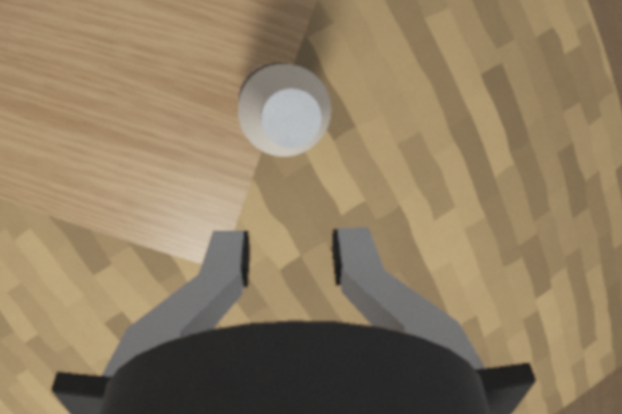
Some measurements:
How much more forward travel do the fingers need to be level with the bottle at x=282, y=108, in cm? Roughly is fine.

About 10 cm, forward only.

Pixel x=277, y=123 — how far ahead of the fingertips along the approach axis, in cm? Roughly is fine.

It's 10 cm.

